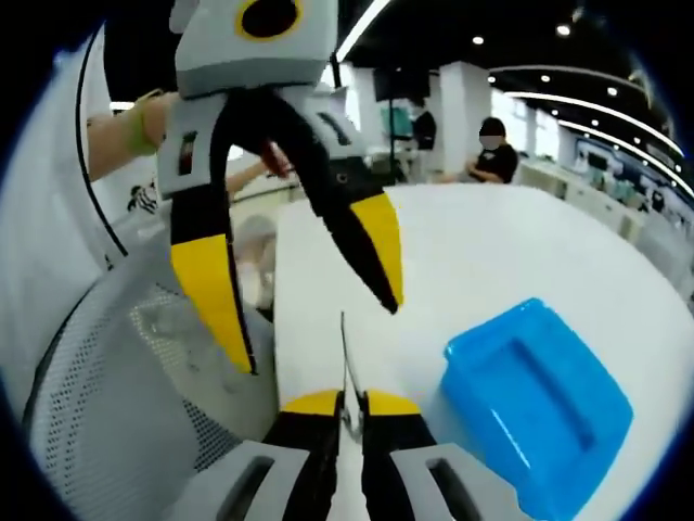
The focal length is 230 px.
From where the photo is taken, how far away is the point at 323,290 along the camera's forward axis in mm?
289

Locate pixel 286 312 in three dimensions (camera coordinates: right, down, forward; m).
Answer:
(-0.073, 0.040, 0.260)

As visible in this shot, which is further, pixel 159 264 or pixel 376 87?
pixel 376 87

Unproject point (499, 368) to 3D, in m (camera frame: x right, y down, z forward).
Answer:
(0.136, 0.082, 0.165)

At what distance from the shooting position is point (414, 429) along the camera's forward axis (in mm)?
64

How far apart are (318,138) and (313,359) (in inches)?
7.15

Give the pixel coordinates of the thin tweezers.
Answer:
(344, 347)

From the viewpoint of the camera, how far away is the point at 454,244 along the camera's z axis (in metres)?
0.36

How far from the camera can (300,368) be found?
19.6cm

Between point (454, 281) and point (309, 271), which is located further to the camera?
point (309, 271)

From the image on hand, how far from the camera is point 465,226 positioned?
41.6cm

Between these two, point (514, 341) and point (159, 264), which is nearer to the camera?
point (159, 264)

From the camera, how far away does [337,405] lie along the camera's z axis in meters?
0.09

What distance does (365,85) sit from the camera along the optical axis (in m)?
2.83

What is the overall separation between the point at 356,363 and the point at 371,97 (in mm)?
4170

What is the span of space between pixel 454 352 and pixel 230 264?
138 millimetres

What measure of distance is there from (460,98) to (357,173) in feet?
12.54

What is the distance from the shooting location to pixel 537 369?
0.15 meters
